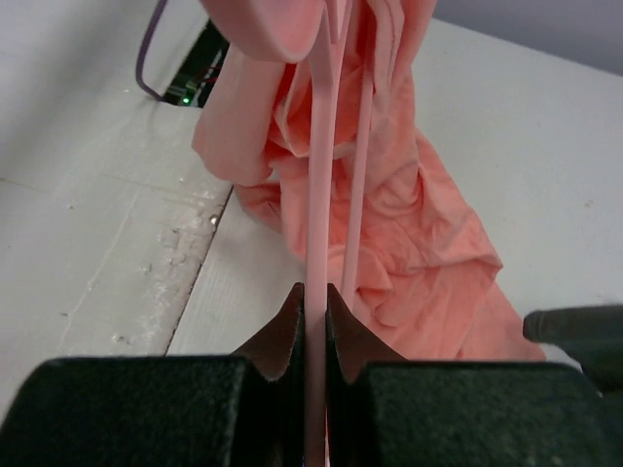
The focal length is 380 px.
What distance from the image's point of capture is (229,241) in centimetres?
41.3

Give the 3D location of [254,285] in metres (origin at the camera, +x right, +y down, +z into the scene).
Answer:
(-0.067, 0.048, 0.397)

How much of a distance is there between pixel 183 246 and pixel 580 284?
0.468m

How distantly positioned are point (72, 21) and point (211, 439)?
652 mm

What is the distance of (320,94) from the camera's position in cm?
12.6

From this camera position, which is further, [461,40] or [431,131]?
[461,40]

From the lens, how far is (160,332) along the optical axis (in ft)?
1.173

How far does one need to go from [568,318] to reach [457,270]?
10.2 centimetres

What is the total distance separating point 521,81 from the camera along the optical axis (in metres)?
0.614

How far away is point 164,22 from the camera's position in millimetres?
535

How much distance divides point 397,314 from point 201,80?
0.382 m

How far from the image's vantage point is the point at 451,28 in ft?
2.118

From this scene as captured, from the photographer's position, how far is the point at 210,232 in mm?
410

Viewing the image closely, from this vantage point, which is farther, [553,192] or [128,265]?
[553,192]

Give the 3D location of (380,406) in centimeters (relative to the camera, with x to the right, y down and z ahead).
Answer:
(0.5, 1.5, 3.4)

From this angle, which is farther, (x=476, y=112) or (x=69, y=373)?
(x=476, y=112)

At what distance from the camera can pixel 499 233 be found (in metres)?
0.476

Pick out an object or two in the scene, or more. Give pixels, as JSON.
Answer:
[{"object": "hanger", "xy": [317, 184]}]
